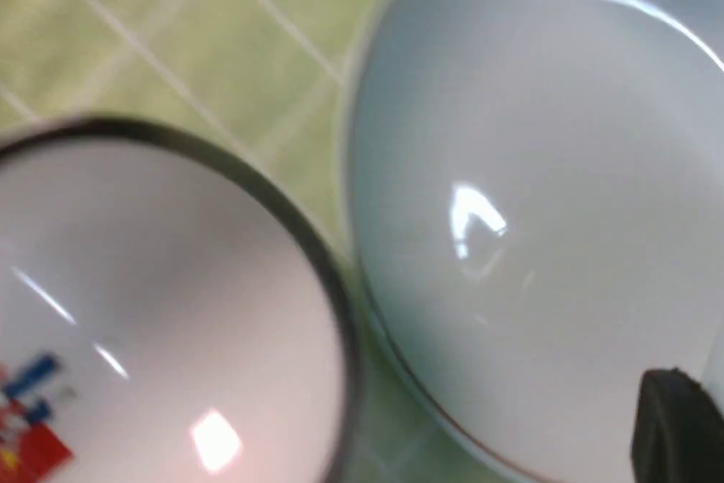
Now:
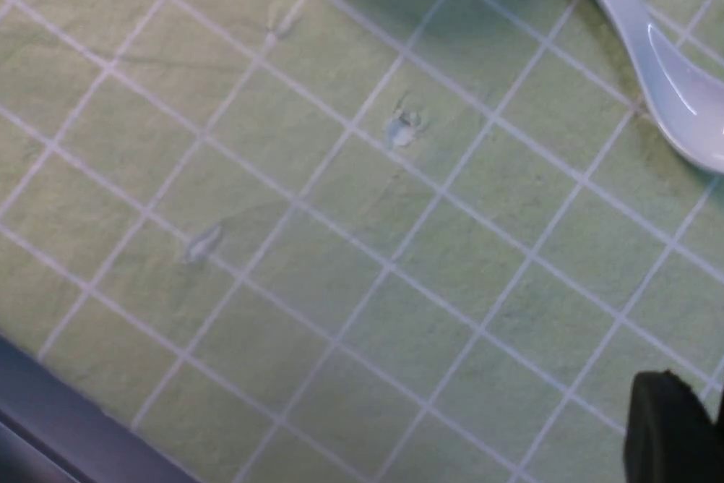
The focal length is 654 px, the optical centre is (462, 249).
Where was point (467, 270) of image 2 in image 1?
out of view
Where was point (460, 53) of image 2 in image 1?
out of view
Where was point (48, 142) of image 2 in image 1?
out of view
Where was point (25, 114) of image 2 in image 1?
out of view
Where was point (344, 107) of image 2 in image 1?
out of view
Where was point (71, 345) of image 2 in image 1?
out of view
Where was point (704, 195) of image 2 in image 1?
out of view
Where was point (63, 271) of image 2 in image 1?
out of view
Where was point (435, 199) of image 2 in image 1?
out of view
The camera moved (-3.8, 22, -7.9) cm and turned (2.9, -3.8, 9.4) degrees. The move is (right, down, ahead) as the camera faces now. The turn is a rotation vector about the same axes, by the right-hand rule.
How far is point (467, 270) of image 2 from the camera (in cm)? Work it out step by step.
Same point in image 1: out of view, so can't triangulate
Estimated depth ~ 28.2 cm
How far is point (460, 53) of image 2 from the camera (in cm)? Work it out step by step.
Same point in image 1: out of view, so can't triangulate
Estimated depth ~ 28.5 cm
